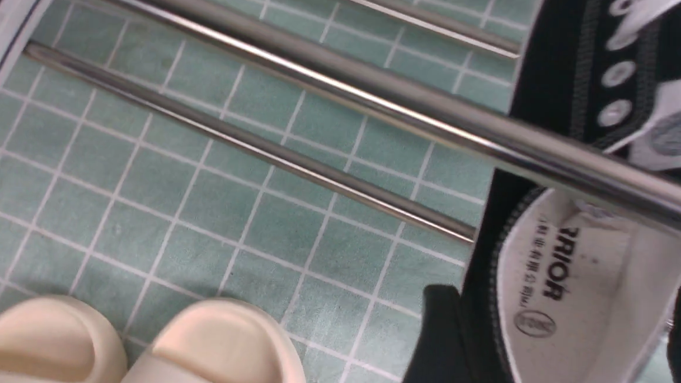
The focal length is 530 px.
Comparing the spot at (345,18) and the spot at (276,326), the smaller distance from the camera belongs to the spot at (276,326).
From the viewpoint of this photo, the spot at (266,173) is 14.2 in away.
The range from the camera to the spot at (50,351) is 13.1 in.
